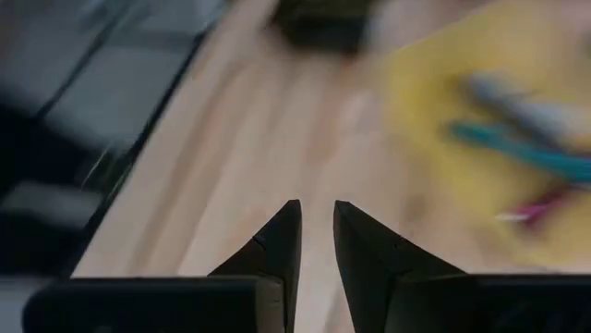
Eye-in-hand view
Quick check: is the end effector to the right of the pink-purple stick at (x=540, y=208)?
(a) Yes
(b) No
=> b
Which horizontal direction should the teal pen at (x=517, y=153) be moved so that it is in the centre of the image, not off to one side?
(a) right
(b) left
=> b
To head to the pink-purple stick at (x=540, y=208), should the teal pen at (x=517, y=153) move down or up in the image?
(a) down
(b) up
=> a
